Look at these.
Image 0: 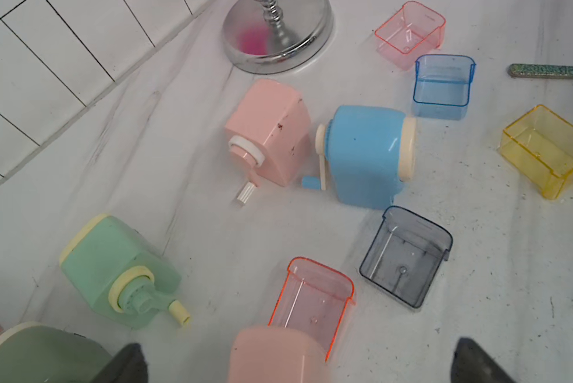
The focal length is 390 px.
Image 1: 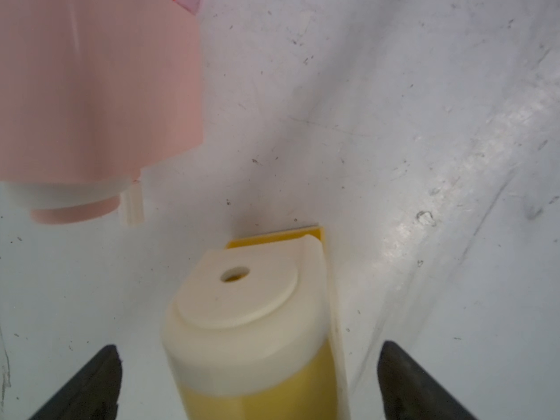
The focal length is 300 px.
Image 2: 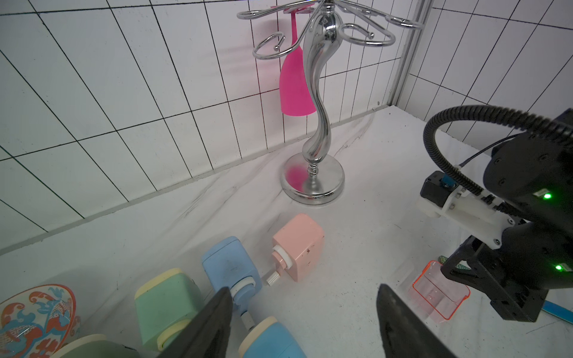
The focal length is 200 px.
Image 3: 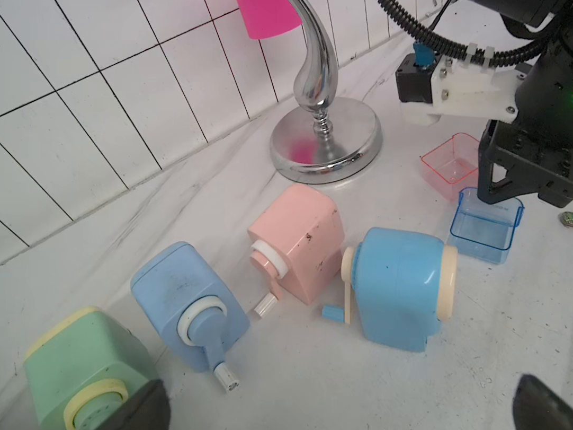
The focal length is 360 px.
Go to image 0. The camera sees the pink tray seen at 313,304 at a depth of 32.0 cm.
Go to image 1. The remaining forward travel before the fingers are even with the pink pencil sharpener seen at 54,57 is 0.6 cm.
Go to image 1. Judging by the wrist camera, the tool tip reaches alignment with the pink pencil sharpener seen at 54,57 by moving up.
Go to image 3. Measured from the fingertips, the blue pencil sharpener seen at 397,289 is 14.0 cm away.
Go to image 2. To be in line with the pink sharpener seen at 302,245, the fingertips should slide 0.8 cm right.
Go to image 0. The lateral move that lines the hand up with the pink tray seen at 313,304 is 2.4 cm right.
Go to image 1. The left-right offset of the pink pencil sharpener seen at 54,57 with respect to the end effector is 3.9 cm left.
